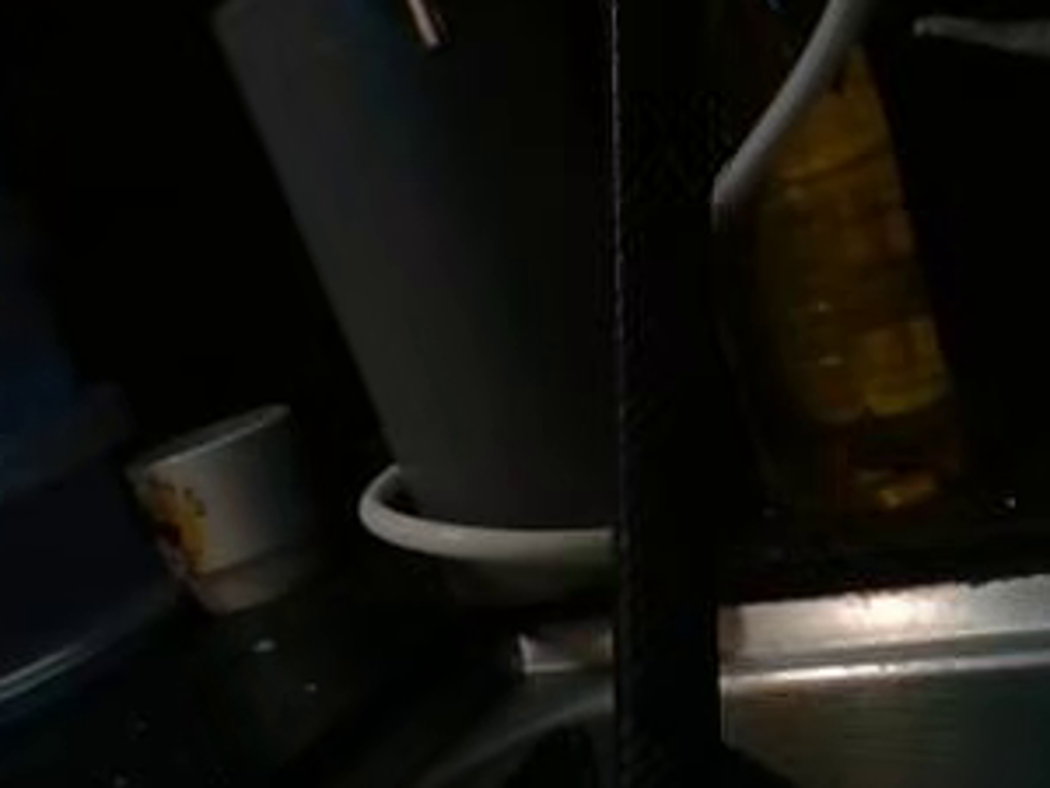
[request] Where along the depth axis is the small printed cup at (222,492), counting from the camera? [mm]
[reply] 656 mm
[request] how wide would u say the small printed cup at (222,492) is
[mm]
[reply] 74 mm
